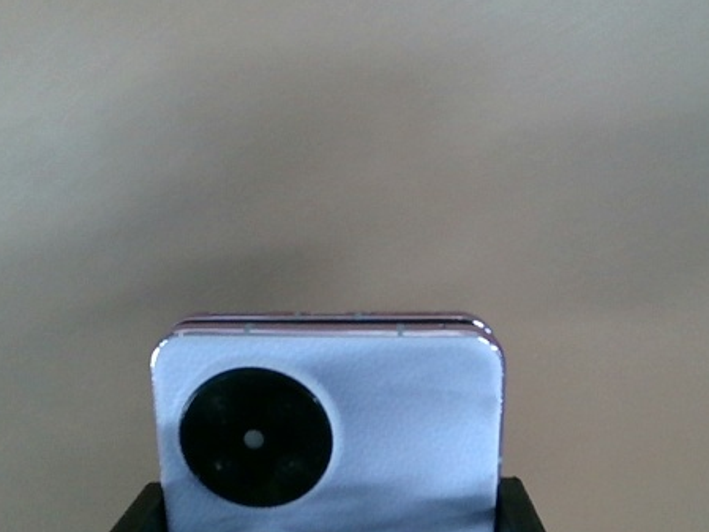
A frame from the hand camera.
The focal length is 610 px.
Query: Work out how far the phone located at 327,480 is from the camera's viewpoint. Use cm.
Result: about 12.9 cm
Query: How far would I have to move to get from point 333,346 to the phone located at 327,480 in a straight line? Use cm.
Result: about 3.0 cm
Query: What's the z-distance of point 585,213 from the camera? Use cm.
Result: about 27.0 cm
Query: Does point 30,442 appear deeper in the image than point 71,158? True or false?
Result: true
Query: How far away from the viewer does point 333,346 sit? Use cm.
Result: about 12.4 cm
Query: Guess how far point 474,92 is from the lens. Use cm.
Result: about 25.6 cm
